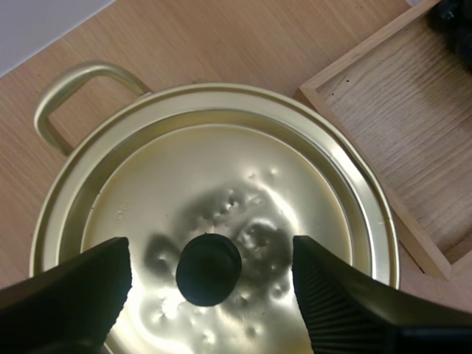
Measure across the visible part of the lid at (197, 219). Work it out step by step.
True span ≈ 16.7 cm
Endpoints: (40, 219), (391, 219)
Apparent span = 391 − 40 = 351 px
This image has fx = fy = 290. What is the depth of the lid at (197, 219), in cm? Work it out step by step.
Distance = focal length × true span / apparent span = 290 × 16.7 / 351 = 13.8 cm
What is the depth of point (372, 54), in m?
0.21
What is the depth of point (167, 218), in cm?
13.7
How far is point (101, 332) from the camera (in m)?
0.09
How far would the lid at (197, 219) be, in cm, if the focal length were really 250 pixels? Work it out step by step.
Distance = focal length × true span / apparent span = 250 × 16.7 / 351 = 11.9 cm
